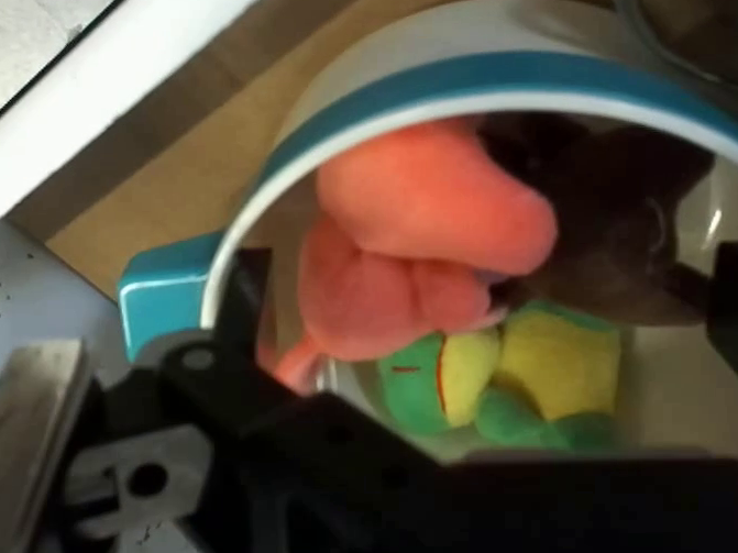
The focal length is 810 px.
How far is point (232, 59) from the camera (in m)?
0.198
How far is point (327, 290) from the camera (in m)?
0.169
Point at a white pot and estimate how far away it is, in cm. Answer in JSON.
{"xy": [530, 73], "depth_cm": 13.4}
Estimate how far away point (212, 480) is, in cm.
10.2
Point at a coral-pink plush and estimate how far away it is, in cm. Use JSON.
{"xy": [431, 201], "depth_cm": 15.0}
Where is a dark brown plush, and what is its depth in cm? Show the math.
Position in the image: (607, 230)
Endpoints: (583, 311), (598, 132)
Span in pixels = sqrt((598 - 583)^2 + (311 - 132)^2) = 180 px
Physical span: about 3.8 cm
Distance = focal length * physical span / span in pixels = 810 * 3.8 / 180 = 17.1 cm
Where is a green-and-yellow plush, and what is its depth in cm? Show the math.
Position in the image: (555, 362)
Endpoints: (378, 365), (617, 379)
Span in pixels = sqrt((617 - 378)^2 + (379 - 365)^2) = 239 px
Physical span: about 6.1 cm
Distance = focal length * physical span / span in pixels = 810 * 6.1 / 239 = 20.7 cm
